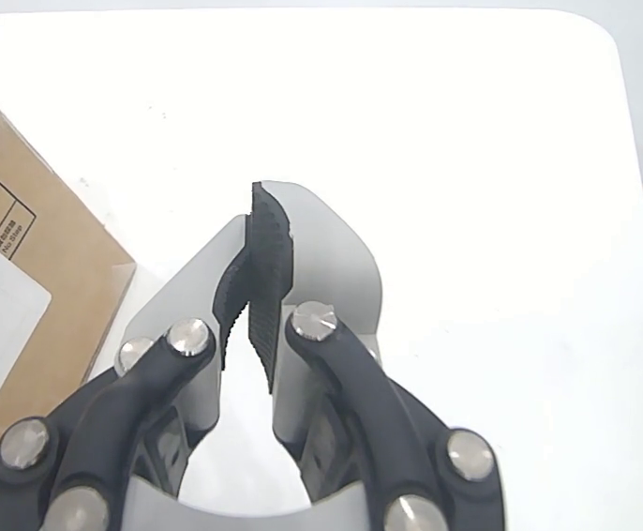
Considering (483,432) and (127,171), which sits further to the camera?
(127,171)

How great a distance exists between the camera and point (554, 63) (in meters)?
0.356

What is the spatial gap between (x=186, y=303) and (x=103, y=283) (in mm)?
207

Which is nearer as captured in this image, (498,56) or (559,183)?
(559,183)

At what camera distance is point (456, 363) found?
0.869 feet

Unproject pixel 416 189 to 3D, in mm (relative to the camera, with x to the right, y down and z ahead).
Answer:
(63, -52, 317)

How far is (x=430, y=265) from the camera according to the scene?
29.2 cm

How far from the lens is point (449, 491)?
0.071m

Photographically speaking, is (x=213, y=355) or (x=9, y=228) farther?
(x=9, y=228)

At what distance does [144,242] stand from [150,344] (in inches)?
9.98

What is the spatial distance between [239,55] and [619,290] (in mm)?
345

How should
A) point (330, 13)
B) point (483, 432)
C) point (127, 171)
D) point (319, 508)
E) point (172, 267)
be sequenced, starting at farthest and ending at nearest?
point (330, 13) → point (127, 171) → point (172, 267) → point (483, 432) → point (319, 508)

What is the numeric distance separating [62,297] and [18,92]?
31.2cm

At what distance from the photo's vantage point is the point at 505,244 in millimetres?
293

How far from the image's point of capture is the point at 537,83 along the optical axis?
0.349 m

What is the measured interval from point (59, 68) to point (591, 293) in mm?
503

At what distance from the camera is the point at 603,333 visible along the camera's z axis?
0.872 ft

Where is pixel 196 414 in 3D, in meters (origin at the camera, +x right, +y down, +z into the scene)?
(-0.025, 0.029, 0.087)

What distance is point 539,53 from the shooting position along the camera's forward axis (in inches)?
14.29

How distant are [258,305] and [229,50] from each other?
36.3 cm

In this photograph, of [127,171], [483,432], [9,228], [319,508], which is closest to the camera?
[319,508]

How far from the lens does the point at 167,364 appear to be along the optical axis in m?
0.080

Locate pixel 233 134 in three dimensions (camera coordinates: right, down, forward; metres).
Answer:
(-0.074, -0.106, 0.355)
